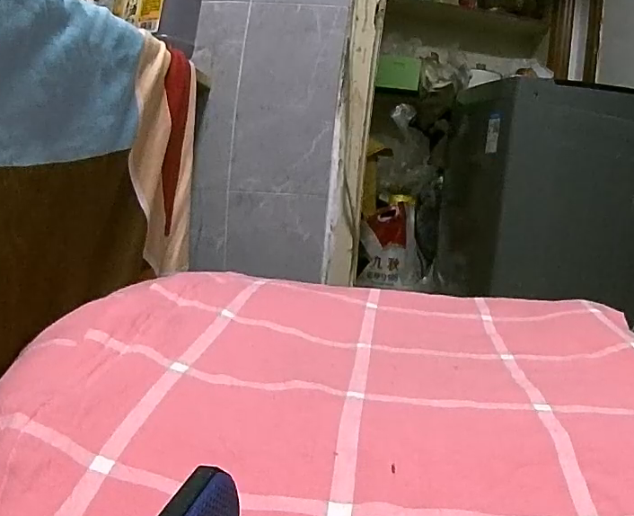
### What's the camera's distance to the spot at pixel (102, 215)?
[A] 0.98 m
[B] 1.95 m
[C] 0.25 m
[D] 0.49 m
D

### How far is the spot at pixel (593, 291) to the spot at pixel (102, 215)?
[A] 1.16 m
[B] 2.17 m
A

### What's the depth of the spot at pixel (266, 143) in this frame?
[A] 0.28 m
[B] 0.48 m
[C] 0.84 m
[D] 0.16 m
C

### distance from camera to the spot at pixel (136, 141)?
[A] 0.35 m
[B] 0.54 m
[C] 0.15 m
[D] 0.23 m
B

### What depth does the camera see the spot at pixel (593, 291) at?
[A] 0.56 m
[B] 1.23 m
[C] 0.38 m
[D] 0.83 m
B

